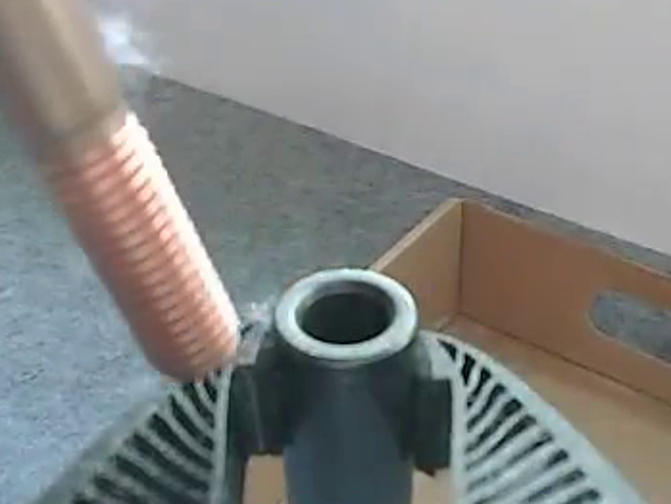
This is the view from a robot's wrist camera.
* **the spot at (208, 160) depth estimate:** 56 centimetres
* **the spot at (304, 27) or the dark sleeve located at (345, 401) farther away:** The spot at (304, 27)
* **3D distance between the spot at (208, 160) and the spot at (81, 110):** 50 centimetres
